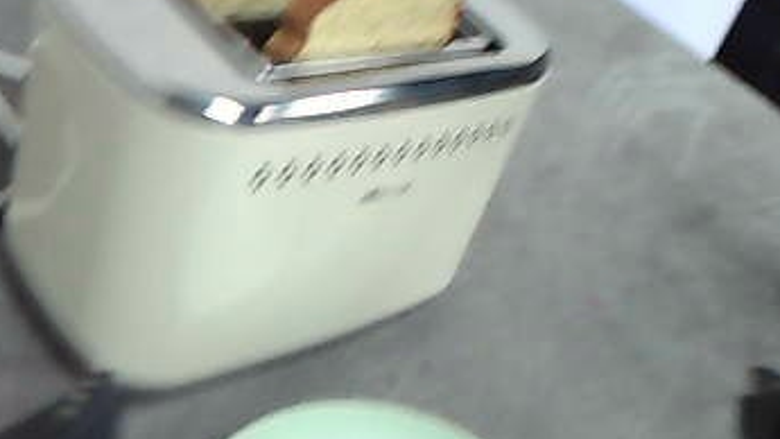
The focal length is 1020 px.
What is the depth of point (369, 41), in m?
0.473
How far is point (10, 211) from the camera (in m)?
0.528
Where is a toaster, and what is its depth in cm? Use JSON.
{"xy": [261, 200], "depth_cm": 44.6}
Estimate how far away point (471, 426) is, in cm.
56.6
